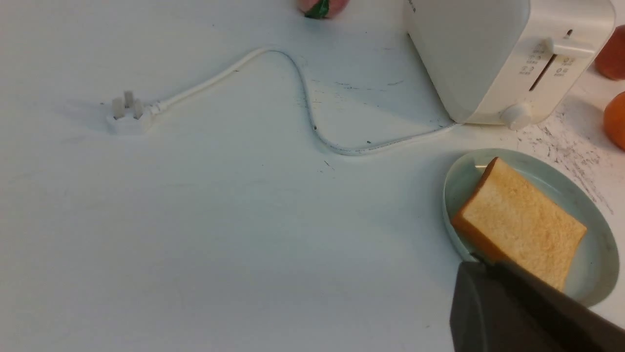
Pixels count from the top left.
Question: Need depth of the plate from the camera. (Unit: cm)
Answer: 42.6

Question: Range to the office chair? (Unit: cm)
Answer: Office chair not found

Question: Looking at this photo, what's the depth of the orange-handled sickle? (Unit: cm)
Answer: Not in the image

